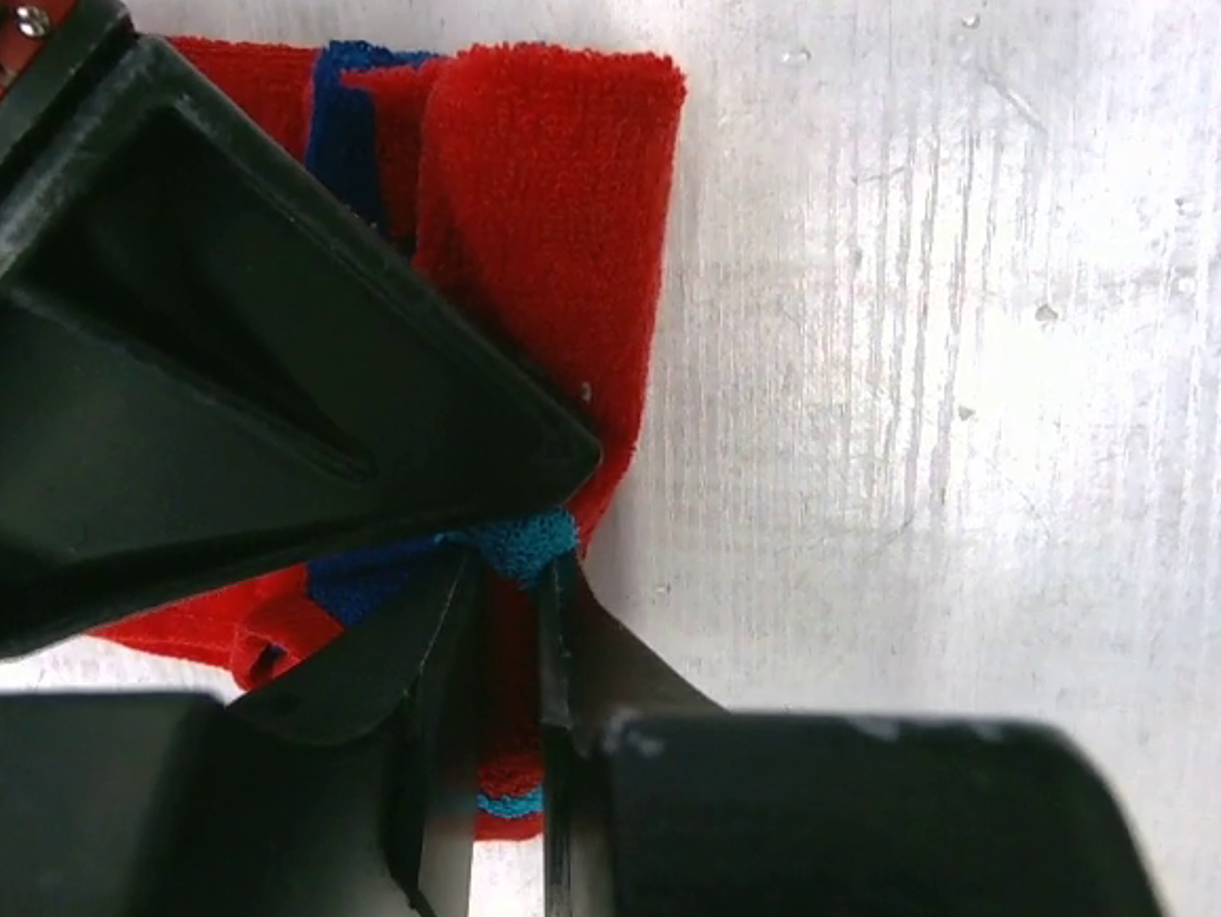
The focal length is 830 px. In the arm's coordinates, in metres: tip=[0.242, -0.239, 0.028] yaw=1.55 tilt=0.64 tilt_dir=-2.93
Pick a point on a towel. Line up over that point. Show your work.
Towel: at (510, 165)
Spot straight below the gripper: (532, 518)
Error right in the picture ≈ 0.004 m
Error up in the picture ≈ 0.064 m
Picture right, in the arm's axes = (cos(yaw), sin(yaw)) = (cos(1.55), sin(1.55)) = (0.021, 1.000)
Picture up, in the arm's axes = (-sin(yaw), cos(yaw)) = (-1.000, 0.021)
Move = error right × picture right + error up × picture up = 0.004 × (0.021, 1.000) + 0.064 × (-1.000, 0.021) = (-0.064, 0.005) m
Goal = tip + move = (0.242, -0.239) + (-0.064, 0.005) = (0.178, -0.234) m
Distance to move = √((-0.064)² + 0.005²) = 0.064 m
Lined up to begin with (within 0.02 m)? 0.064 ≥ 0.02, so no
